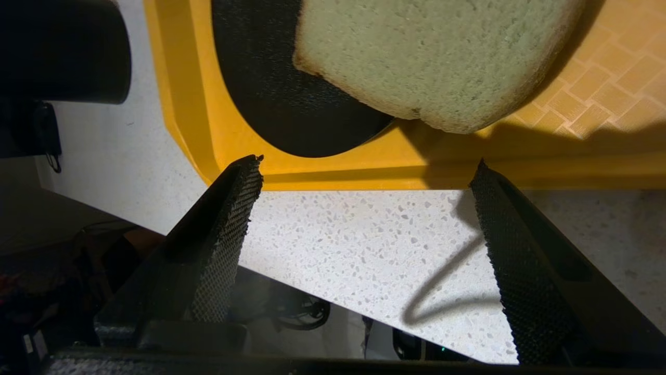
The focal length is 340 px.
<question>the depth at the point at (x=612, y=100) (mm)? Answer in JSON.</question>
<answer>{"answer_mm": 136}</answer>
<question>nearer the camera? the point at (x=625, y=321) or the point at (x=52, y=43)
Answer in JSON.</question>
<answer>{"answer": "point at (x=625, y=321)"}</answer>
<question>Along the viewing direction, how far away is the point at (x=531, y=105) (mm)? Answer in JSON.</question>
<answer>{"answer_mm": 155}</answer>
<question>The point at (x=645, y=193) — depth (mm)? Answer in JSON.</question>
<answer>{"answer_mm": 137}</answer>
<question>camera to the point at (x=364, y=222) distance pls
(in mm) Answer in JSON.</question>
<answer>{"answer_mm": 234}</answer>
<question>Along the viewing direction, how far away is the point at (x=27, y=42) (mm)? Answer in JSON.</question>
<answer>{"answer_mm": 388}</answer>
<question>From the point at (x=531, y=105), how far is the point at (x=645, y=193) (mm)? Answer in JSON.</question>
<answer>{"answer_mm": 58}</answer>
